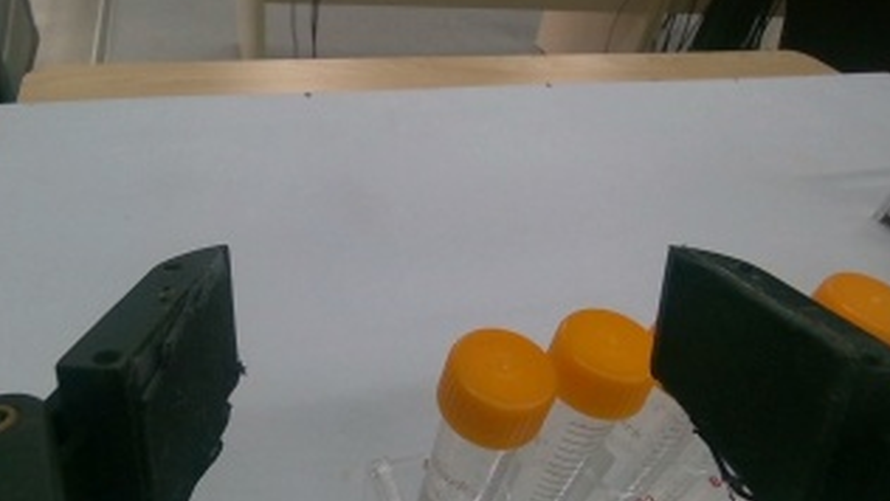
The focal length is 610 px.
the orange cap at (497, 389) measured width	2.0 centimetres
